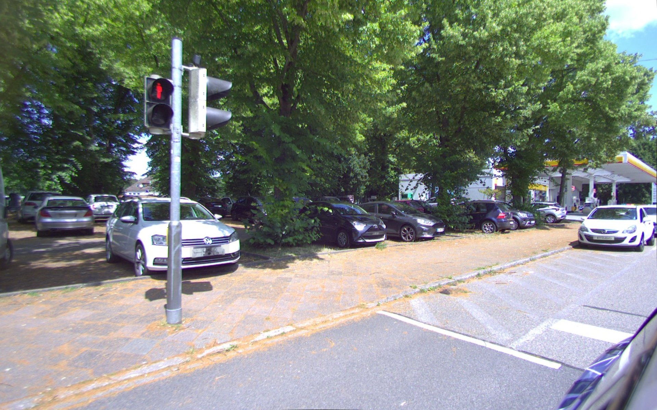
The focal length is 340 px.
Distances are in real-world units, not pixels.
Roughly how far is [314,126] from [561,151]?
18180 mm

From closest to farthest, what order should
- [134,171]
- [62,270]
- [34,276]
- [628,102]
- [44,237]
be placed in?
[34,276], [62,270], [44,237], [628,102], [134,171]

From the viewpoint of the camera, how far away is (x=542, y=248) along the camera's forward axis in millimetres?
10619

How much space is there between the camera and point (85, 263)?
804 centimetres

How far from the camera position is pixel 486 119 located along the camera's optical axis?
12.3m

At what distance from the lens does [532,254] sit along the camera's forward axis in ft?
31.7

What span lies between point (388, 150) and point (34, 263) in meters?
26.5

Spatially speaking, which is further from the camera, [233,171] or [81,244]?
[81,244]

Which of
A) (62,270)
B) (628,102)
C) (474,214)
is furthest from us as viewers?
(628,102)

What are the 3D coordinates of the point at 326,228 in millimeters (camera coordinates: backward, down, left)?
(-11138, 867, -70)

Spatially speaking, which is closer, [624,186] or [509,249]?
[509,249]

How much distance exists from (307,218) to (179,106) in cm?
526

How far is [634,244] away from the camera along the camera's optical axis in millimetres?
10842

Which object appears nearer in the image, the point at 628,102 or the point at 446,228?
the point at 446,228

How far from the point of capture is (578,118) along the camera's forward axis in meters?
16.5

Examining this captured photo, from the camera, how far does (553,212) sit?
23.7 meters

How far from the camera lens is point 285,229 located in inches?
331

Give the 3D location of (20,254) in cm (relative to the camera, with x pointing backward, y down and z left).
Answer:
(-889, 134, 796)

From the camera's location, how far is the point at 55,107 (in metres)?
13.9

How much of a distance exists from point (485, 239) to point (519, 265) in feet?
14.3

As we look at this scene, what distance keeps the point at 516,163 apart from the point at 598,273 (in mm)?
14616

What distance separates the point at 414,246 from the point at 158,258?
709 centimetres

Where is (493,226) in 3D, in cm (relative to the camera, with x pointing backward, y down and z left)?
(-1503, 109, -750)
